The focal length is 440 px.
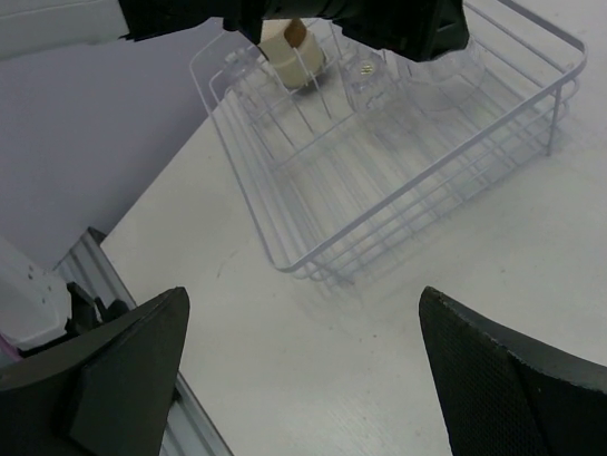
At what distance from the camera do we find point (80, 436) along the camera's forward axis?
7.8 cm

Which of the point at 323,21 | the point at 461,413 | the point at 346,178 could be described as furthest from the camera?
the point at 323,21

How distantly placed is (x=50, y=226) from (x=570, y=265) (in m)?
0.735

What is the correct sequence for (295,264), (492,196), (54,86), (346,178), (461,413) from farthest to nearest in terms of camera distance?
(54,86) → (346,178) → (492,196) → (295,264) → (461,413)

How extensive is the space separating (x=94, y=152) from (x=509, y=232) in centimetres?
61.8

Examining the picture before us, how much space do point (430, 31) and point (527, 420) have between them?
1.045ft

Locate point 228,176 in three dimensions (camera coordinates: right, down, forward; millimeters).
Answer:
(-110, -75, 649)

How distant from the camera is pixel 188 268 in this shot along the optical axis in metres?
0.603

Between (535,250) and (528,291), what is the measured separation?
0.040m

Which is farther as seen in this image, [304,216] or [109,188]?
[109,188]

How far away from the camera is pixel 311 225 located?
53.0 centimetres

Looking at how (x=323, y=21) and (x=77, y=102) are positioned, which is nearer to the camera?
(x=77, y=102)

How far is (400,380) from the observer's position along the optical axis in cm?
39.6

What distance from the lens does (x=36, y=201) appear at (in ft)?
2.247

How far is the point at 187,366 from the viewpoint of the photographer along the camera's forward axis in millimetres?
524

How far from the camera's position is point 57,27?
0.251m

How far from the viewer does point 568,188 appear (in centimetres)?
40.1

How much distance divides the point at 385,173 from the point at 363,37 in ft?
0.588

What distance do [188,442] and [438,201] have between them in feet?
1.215

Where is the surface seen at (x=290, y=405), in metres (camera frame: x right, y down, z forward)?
(-0.014, 0.179, 0.437)

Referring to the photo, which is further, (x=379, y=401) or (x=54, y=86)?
(x=54, y=86)

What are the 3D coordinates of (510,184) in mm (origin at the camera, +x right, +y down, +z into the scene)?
(205, -43, 431)

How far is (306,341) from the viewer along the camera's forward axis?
461mm
